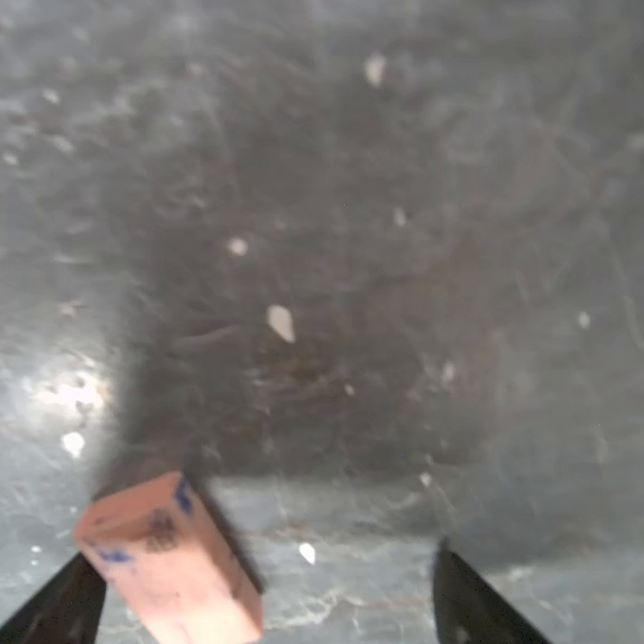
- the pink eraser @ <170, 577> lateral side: Left.
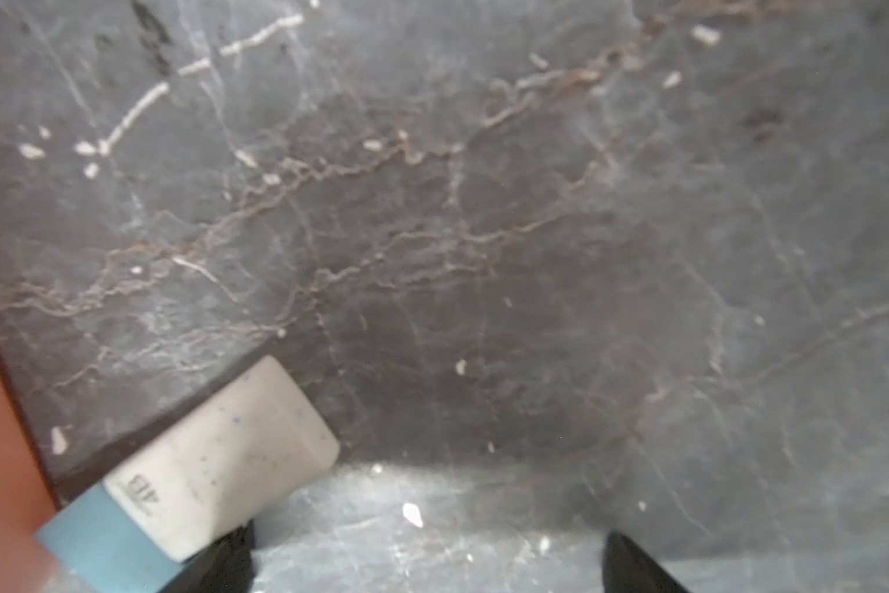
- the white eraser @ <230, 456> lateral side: Left.
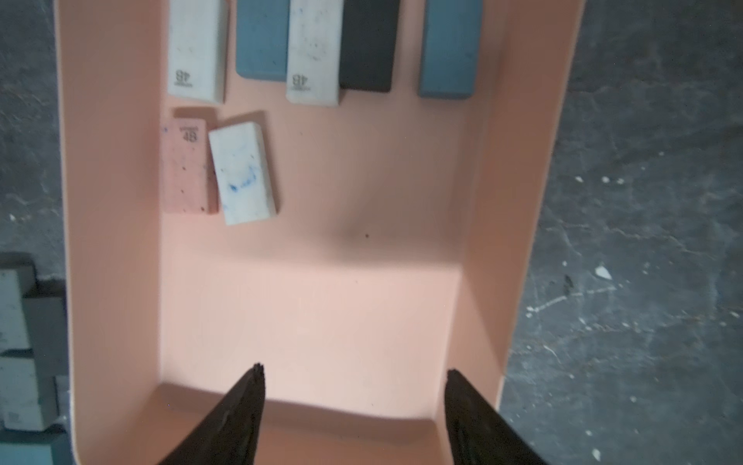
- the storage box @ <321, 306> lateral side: Left.
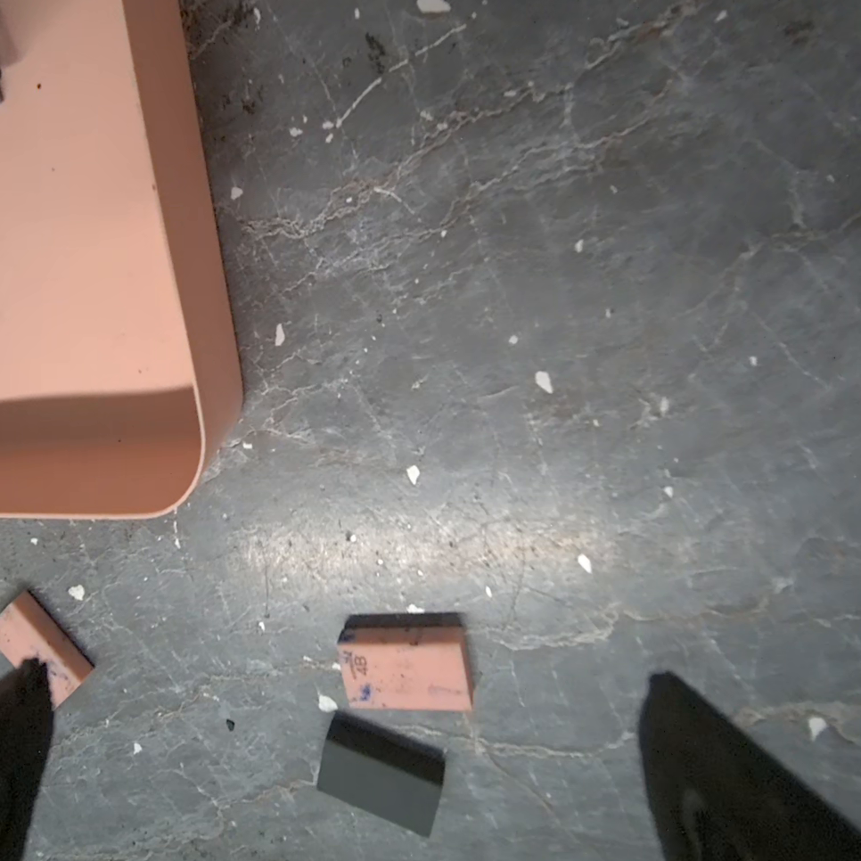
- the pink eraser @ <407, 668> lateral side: Right.
